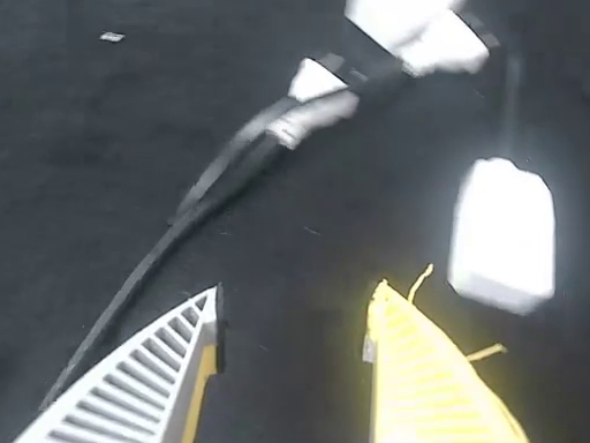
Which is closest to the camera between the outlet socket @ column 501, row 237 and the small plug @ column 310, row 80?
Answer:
The outlet socket
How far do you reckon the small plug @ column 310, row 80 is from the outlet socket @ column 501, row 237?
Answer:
Roughly 9.6 centimeters
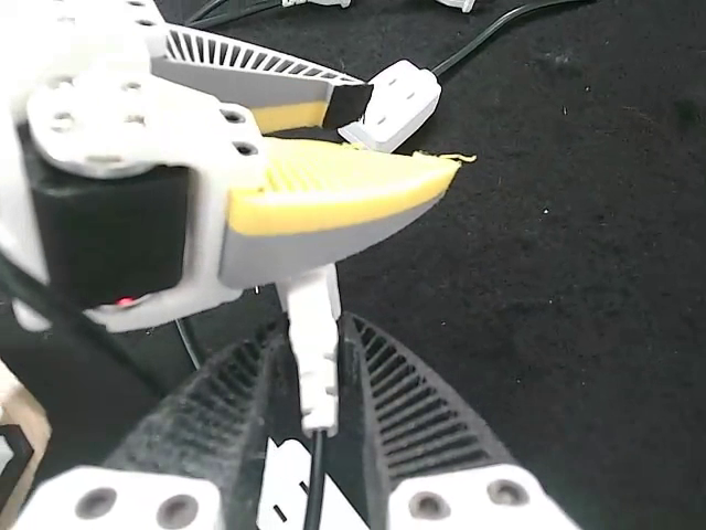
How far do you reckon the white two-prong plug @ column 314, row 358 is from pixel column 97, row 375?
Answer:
Roughly 14.0 centimeters
